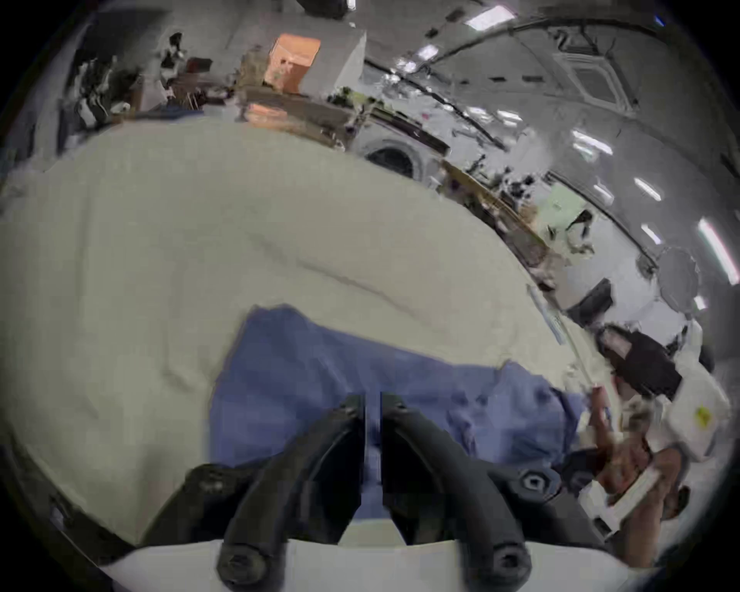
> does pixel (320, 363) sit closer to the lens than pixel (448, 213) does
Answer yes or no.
Yes
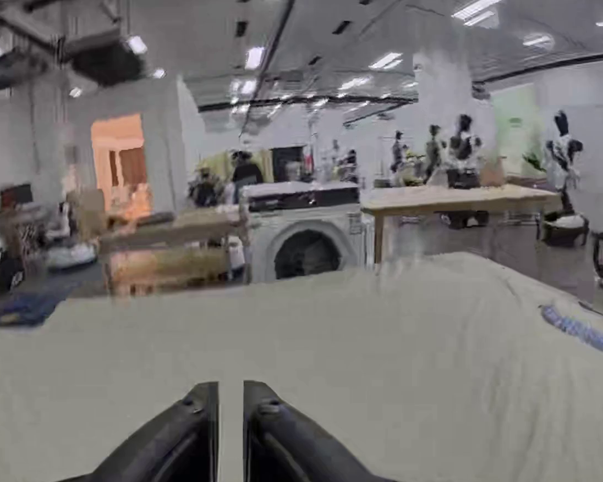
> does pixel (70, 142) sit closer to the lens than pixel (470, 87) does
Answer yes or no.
Yes
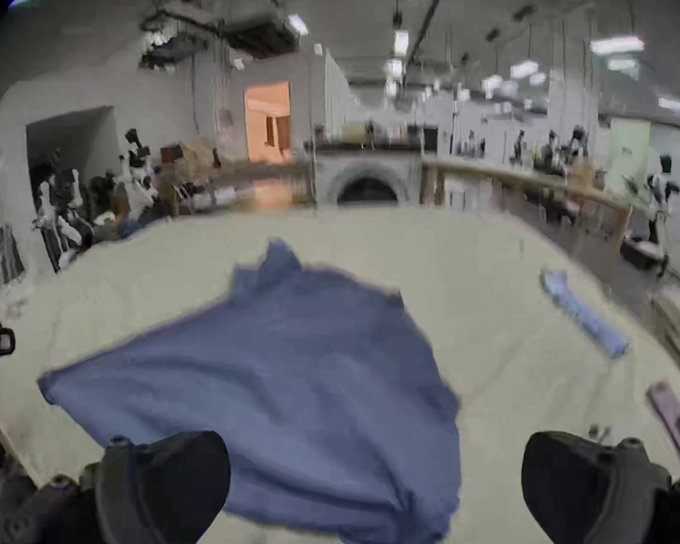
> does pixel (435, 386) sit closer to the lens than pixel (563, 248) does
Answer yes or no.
Yes
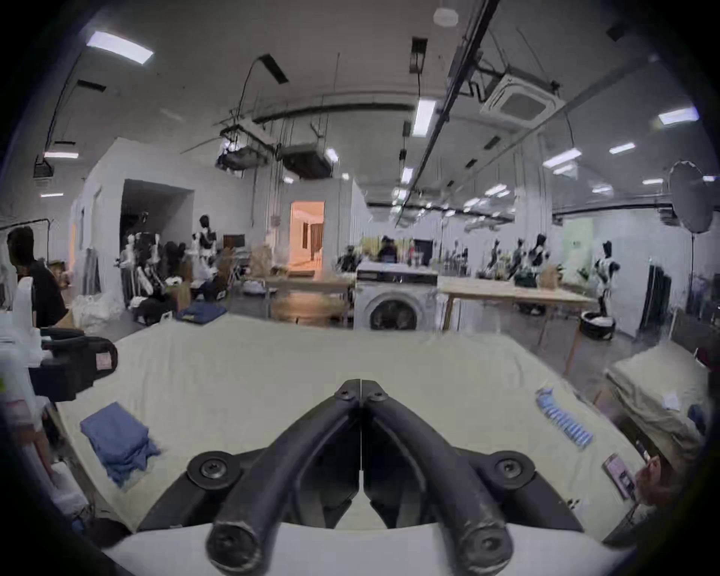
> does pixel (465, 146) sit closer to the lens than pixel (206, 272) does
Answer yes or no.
No
